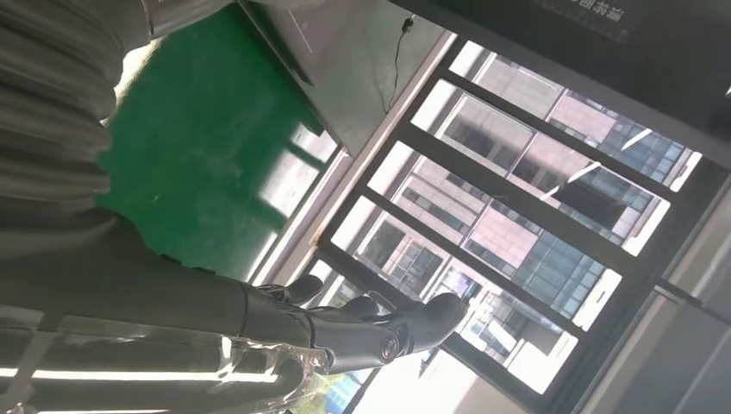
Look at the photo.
- At what distance from the camera does the spot at [670, 101] appear? Answer in a sentence.
- The range from the camera to the spot at [670, 101] is 38.0 centimeters.
